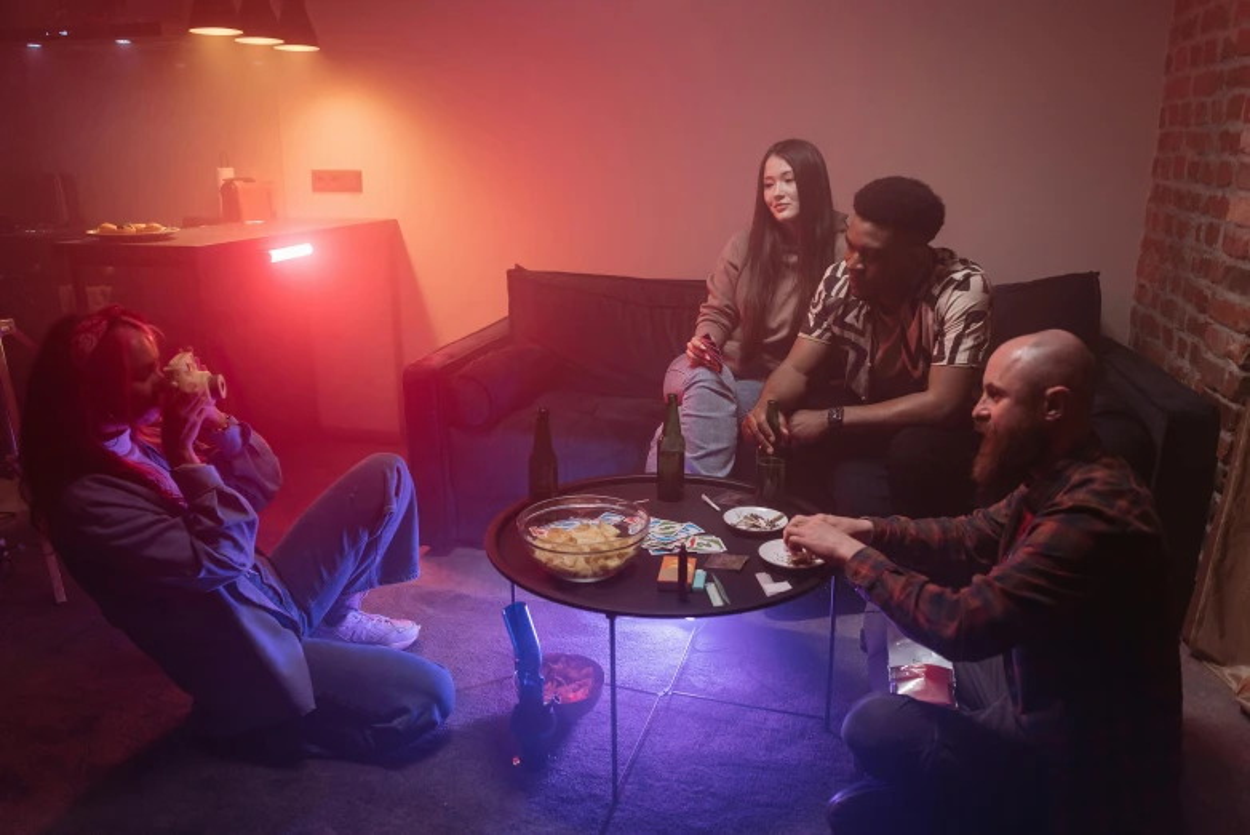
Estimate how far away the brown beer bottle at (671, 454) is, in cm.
229.9
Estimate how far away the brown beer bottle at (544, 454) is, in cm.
233.0
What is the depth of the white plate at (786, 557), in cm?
193.8
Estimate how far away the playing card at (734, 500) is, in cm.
229.5
